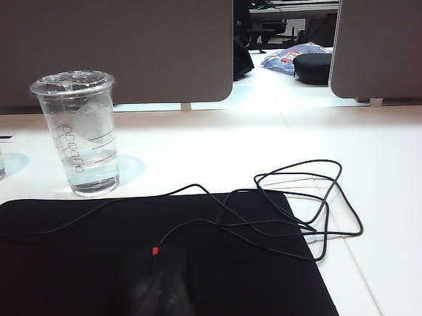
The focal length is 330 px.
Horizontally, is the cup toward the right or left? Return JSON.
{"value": "left"}

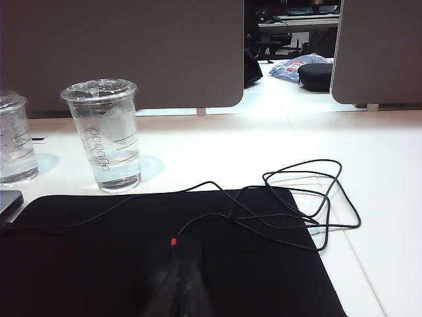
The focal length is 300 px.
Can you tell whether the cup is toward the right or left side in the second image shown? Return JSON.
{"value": "left"}

